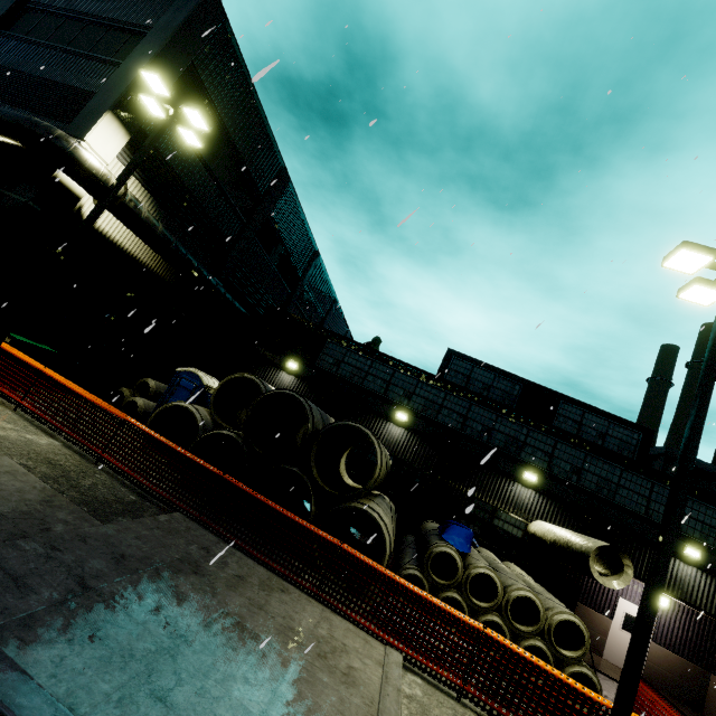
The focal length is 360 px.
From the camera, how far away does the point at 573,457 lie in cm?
1545

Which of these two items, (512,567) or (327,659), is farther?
(512,567)

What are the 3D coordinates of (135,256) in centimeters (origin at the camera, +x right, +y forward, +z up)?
(-891, 1437, 406)

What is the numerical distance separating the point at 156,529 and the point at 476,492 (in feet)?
41.6

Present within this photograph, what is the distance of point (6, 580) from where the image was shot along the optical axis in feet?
12.8

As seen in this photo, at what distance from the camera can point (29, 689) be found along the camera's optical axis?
9.66ft

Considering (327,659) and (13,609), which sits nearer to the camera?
(13,609)

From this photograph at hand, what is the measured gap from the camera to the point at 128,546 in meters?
5.65

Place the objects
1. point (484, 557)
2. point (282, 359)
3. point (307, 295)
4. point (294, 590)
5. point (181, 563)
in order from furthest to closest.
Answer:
1. point (307, 295)
2. point (282, 359)
3. point (484, 557)
4. point (294, 590)
5. point (181, 563)

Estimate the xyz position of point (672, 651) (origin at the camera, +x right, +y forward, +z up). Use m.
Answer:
(12.71, 14.45, -11.85)

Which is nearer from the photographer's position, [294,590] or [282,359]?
[294,590]

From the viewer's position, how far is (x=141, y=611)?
4445mm

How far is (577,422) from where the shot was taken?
18656 millimetres

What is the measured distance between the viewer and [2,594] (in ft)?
12.2

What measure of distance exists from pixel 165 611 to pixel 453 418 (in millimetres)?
13807

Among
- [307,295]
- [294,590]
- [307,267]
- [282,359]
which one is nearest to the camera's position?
[294,590]

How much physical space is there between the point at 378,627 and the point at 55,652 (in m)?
5.24

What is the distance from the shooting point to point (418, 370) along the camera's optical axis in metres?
17.2

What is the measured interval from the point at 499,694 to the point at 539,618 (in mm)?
3611

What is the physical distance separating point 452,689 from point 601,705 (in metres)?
2.43

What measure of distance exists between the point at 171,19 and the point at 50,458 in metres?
14.6

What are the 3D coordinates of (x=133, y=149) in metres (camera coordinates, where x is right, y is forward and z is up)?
(-7.93, 12.66, 7.38)

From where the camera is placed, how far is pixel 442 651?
21.5 feet
